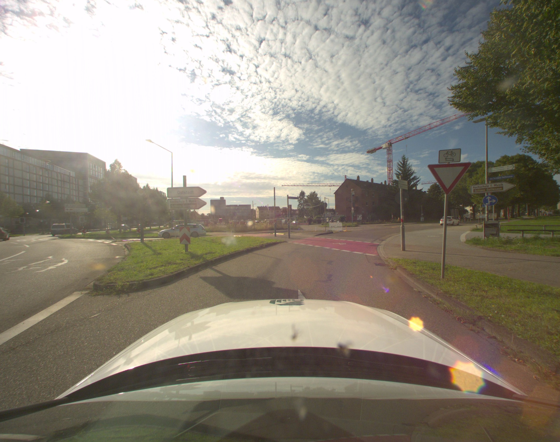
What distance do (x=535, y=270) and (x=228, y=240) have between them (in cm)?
1432

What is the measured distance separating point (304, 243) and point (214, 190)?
674cm

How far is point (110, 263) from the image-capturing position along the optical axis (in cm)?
823

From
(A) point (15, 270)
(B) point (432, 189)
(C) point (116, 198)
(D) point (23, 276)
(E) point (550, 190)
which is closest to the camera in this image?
(D) point (23, 276)

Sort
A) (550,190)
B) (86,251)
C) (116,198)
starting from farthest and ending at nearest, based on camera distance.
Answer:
(550,190) → (116,198) → (86,251)

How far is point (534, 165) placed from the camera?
9993 mm

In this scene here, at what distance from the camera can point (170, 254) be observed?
8.61 meters

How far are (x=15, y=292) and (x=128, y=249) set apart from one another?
7420mm

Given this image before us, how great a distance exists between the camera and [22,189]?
252ft

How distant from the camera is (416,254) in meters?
8.71

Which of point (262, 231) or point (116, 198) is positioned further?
point (116, 198)

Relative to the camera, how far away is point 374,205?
6207 cm

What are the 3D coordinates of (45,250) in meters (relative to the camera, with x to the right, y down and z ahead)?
(-13.88, 1.77, 12.22)

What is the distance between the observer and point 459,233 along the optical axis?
1783 cm

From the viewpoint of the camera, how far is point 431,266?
6040mm

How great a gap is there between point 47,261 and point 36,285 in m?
4.94

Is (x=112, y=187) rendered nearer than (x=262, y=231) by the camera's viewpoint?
No

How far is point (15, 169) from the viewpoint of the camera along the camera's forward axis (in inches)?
2924

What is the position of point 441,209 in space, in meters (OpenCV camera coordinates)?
(52.41, -3.43, 69.84)

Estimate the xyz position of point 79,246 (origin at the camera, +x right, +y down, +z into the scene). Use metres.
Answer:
(-13.86, 1.81, 14.21)

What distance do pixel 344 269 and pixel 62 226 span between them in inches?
1860

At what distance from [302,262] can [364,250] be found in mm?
4161

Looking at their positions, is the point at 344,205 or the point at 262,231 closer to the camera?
the point at 262,231
